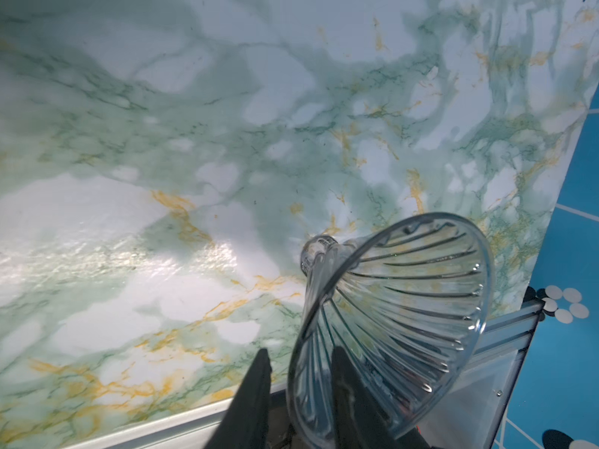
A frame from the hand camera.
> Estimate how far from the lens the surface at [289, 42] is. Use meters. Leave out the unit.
0.133
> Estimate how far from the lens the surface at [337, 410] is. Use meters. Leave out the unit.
0.079
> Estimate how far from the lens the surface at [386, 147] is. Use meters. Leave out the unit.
0.177
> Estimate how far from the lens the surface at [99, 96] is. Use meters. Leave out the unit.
0.109
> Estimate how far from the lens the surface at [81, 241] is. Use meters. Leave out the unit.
0.122
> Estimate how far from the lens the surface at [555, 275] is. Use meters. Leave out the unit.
0.344
